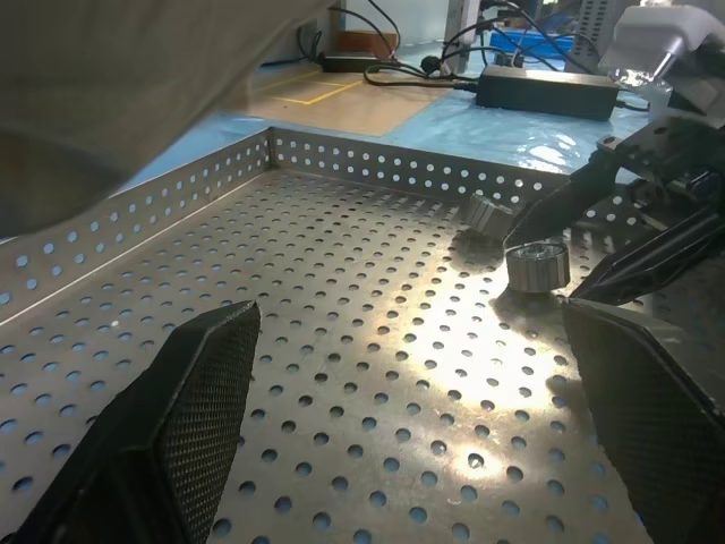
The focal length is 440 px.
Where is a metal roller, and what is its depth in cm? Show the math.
Position in the image: (537, 265)
Edge pixels: (508, 269), (567, 264)
Span in the image = √((567 - 508)² + (269 - 264)²) = 59 px
Actual span ≈ 3.3 cm
Distance from the camera = focal length · actual span / span in the image = 440 · 3.3 / 59 = 24.6 cm
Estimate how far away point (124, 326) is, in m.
0.23
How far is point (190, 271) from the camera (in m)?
0.28
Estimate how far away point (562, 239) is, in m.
0.32
